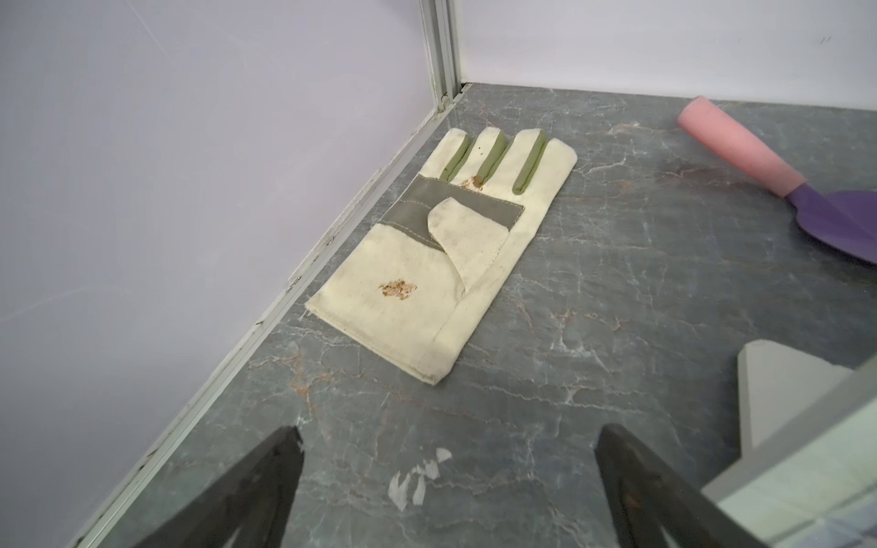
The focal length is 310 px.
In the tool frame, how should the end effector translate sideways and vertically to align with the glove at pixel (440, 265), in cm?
left by 0.1 centimeters and down by 2.3 centimeters

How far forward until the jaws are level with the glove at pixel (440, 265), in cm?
16.4 centimeters

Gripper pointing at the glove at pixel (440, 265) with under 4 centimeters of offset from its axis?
yes

